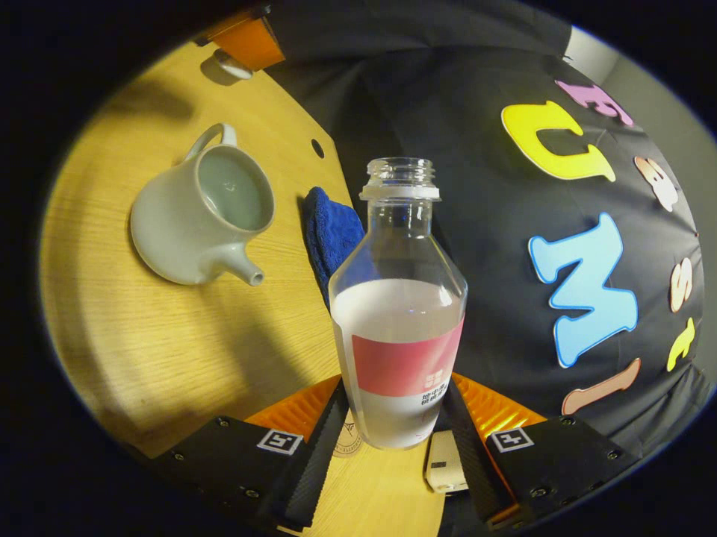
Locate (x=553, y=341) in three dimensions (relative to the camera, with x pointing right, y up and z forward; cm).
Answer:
(44.0, -19.3, 39.1)

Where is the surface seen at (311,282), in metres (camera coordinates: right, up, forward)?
(-0.056, -0.018, 0.277)

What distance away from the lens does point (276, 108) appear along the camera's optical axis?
14.36 inches

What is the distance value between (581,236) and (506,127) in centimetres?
38.8

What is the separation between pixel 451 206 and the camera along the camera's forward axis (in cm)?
50.4

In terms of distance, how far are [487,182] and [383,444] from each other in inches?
23.28

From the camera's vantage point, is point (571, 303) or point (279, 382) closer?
point (279, 382)

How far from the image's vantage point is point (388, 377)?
0.079m

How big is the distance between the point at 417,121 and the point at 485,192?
0.931 ft

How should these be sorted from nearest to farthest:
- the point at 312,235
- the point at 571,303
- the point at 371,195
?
the point at 371,195
the point at 312,235
the point at 571,303

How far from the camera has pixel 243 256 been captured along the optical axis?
10.6 cm

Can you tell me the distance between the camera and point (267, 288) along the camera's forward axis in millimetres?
202

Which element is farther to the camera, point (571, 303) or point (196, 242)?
point (571, 303)

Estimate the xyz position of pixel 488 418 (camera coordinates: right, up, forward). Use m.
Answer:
(0.050, -0.070, 0.069)

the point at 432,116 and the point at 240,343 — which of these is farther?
the point at 432,116

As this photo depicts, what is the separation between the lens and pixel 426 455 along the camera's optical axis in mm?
314

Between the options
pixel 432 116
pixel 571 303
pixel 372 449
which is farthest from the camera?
pixel 432 116

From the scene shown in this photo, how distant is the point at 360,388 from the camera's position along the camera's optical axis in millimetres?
90

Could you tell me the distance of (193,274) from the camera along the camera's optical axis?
10.5cm

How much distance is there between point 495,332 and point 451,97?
724 millimetres

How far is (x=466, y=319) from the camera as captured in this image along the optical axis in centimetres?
47.0

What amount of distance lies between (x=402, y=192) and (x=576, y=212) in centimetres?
61.5

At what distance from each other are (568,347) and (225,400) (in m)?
0.644
